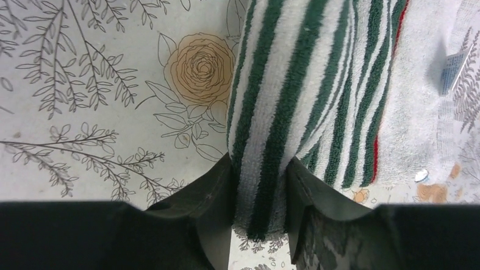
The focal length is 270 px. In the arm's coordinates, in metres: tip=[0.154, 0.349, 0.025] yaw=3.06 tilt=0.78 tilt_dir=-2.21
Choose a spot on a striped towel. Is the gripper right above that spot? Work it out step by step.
Striped towel: at (297, 78)
Where the gripper would land: (242, 146)
Offset right in the image ≈ 0.002 m
Offset up in the image ≈ 0.045 m
Image right, in the arm's axes = (cos(yaw), sin(yaw)) = (cos(3.06), sin(3.06)) = (-0.997, 0.082)
Image up, in the arm's axes = (-sin(yaw), cos(yaw)) = (-0.082, -0.997)
Move = offset right × image right + offset up × image up = 0.002 × (-0.997, 0.082) + 0.045 × (-0.082, -0.997) = (-0.006, -0.045) m
Target = tip + move = (0.154, 0.349) + (-0.006, -0.045) = (0.148, 0.304) m
Distance to move = √((-0.006)² + (-0.045)²) = 0.045 m
Lined up (within 0.02 m)? 0.045 ≥ 0.02, so no
